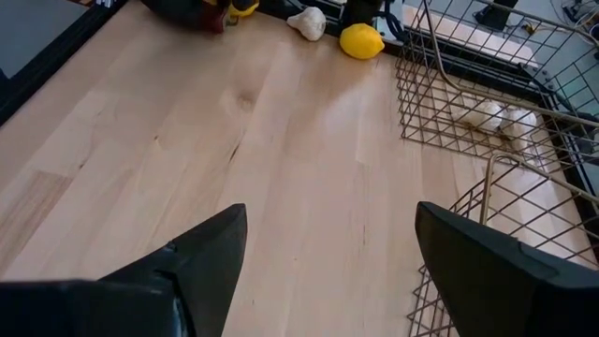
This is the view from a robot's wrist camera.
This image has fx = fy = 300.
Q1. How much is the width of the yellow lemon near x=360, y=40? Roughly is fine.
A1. ~66 mm

